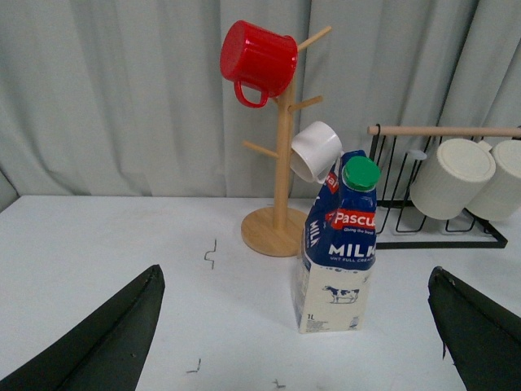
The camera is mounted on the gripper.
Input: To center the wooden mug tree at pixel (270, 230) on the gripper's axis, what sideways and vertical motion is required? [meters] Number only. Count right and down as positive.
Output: [0.01, 0.24]
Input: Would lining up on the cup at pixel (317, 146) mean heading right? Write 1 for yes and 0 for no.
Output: 1
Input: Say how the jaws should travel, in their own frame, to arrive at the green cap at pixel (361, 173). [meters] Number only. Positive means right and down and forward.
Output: [0.08, 0.05, 0.18]
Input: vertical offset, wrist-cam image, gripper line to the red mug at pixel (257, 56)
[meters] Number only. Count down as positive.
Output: -0.03
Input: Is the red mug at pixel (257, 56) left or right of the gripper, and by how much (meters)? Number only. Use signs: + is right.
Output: -0.01
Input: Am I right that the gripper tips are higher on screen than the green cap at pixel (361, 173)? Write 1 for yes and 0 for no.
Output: 0
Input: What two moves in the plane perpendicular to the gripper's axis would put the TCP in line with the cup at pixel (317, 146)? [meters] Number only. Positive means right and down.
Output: [0.07, 0.10]
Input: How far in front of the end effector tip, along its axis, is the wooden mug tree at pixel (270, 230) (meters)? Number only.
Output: 0.36
